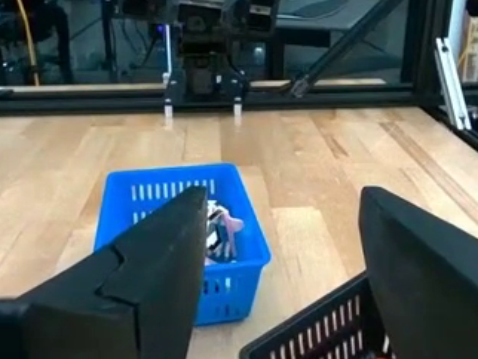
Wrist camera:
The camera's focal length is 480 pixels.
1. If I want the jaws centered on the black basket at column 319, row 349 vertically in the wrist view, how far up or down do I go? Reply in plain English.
From the hand camera's perspective, the black basket at column 319, row 349 is offset from the gripper centerline by 15.9cm down.
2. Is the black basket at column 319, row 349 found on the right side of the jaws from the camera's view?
yes
